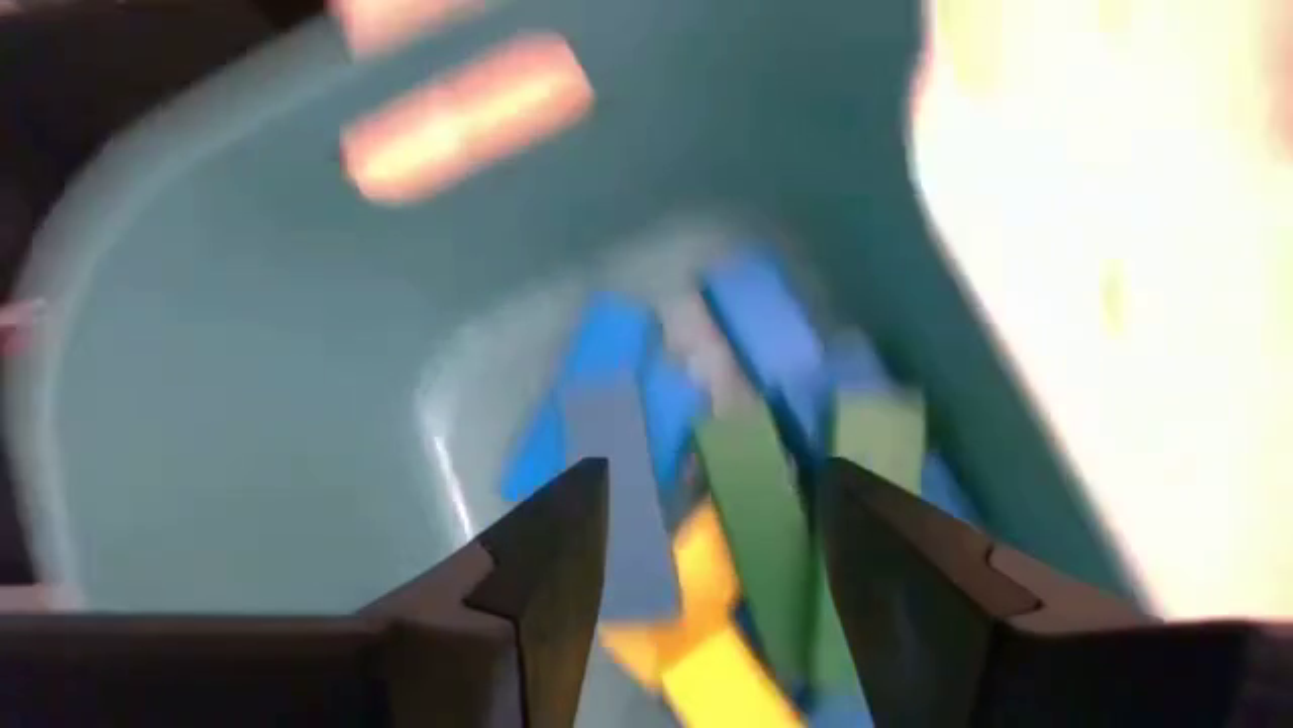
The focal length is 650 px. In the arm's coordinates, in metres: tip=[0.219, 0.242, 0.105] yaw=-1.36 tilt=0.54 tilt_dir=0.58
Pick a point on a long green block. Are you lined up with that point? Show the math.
Long green block: pixel (742, 456)
Going straight down, the gripper lands at: (745, 469)
Offset right in the picture ≈ -0.001 m
Offset up in the picture ≈ 0.004 m
Picture right, in the arm's axes = (cos(yaw), sin(yaw)) = (cos(-1.36), sin(-1.36)) = (0.209, -0.978)
Picture up, in the arm's axes = (-sin(yaw), cos(yaw)) = (0.978, 0.209)
Move = offset right · picture right + offset up · picture up = -0.001 · (0.209, -0.978) + 0.004 · (0.978, 0.209) = (0.004, 0.002) m
New position = tip + move = (0.219, 0.242) + (0.004, 0.002) = (0.223, 0.244) m
Length of the move = √(0.004² + 0.002²) = 0.004 m
Lined up (within 0.02 m)? 0.004 < 0.02, so yes
